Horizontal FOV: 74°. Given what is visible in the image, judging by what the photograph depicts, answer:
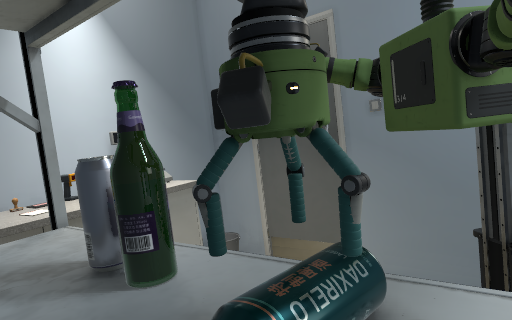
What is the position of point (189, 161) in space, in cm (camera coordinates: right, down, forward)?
(-62.4, 1.4, 321.8)

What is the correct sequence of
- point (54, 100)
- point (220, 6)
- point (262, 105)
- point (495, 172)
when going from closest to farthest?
point (262, 105) < point (495, 172) < point (54, 100) < point (220, 6)

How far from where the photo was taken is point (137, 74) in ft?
9.232

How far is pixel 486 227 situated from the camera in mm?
848

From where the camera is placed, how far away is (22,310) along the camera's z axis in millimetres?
406

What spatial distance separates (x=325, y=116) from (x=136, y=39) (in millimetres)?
2935

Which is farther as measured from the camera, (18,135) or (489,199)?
(18,135)

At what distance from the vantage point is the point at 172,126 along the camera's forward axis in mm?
3077

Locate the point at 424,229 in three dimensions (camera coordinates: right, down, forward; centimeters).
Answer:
(117.6, 48.5, 239.3)

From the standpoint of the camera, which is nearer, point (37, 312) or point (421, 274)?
point (37, 312)

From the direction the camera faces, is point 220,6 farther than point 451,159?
Yes

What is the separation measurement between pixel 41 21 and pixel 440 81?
84.5 cm

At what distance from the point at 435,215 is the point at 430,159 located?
1.267 feet

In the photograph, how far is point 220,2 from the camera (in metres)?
3.195

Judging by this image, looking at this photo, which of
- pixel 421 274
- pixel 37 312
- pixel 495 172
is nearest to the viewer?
pixel 37 312

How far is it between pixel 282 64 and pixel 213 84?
325.6cm

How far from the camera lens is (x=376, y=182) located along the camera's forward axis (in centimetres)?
255.0

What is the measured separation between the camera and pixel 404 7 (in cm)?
228.3

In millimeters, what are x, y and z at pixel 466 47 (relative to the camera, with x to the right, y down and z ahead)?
(392, -209, 638)

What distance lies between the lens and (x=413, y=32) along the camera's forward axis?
74.2 centimetres

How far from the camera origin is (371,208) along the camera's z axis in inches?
102.33

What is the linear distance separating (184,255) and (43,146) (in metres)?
0.533

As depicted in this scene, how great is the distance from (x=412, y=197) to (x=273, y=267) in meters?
2.247
